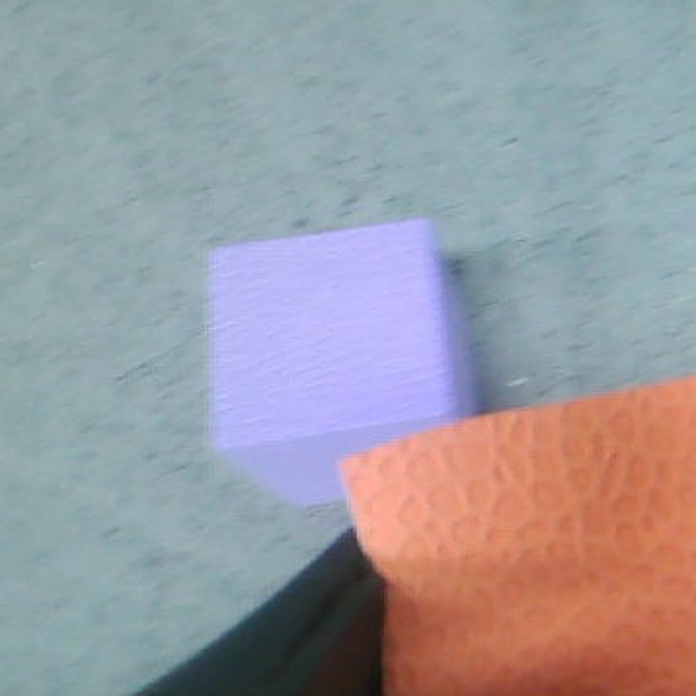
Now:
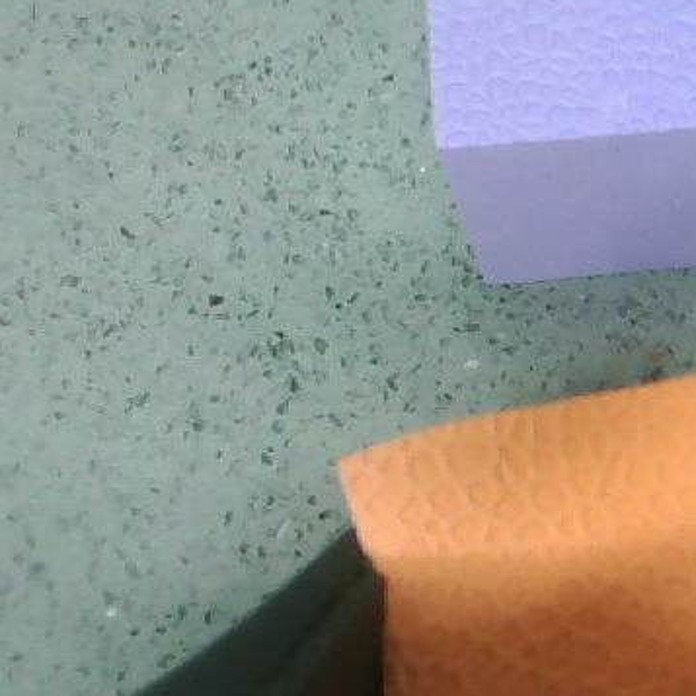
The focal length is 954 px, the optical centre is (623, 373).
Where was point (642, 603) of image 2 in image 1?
moved
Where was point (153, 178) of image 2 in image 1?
[69, 451]
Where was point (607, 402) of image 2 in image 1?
moved
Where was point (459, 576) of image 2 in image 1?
moved
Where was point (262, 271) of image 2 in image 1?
[140, 511]
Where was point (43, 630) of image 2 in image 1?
out of view
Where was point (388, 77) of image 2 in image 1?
hidden
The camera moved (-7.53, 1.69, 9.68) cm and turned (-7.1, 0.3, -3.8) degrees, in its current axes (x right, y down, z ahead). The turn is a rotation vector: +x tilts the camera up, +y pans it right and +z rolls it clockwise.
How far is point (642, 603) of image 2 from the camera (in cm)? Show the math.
In image 1: it moved, so can't triangulate
Depth by eye ≈ 10.6 cm
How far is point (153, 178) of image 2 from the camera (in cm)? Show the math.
In image 1: (69, 451)
Lens distortion: small
Corrected for the turn = (69, 451) rotated by (7.1, -0.3, 3.8) degrees = (62, 296)
Disparity in y = 296 − 178 = 118 px
Pixels from centre = 296 − 373 = -77 px
Depth = (focal length × move down − pixels from centre × move ahead) / disparity = (954 × 1.69 − (-77) × 9.68) / 118 = (1612.26 − (-745.36)) / 118 = 2357.62 / 118 = 20.0 cm
